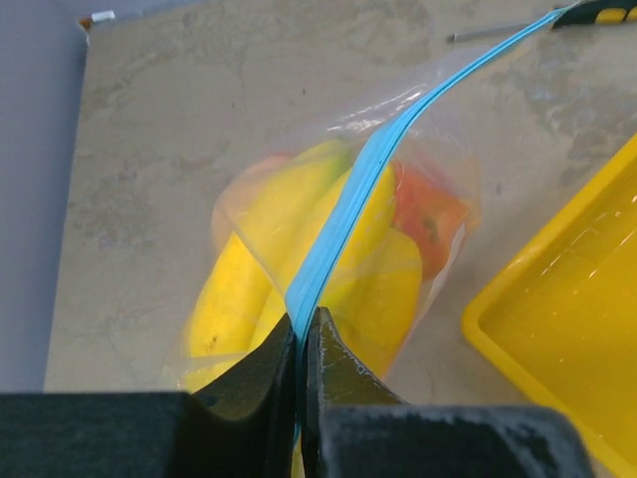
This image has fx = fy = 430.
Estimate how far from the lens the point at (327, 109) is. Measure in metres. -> 0.461 metres
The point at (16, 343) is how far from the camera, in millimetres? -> 454 millimetres
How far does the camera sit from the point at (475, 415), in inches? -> 1.2 inches
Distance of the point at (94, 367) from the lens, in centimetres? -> 43.5 centimetres
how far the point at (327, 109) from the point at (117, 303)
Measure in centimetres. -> 30.2 centimetres
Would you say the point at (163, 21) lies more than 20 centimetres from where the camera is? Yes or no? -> yes
